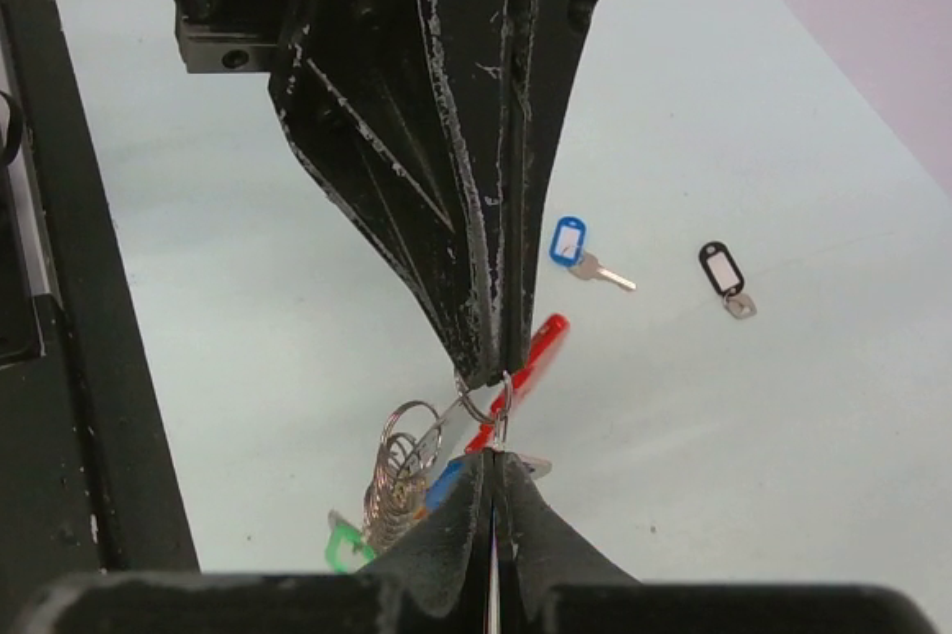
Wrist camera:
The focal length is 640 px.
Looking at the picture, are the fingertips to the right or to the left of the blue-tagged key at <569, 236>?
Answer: left
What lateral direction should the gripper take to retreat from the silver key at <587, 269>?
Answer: left
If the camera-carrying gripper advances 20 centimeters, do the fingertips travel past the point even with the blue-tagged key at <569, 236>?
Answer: no
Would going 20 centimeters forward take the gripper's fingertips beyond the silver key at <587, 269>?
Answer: no
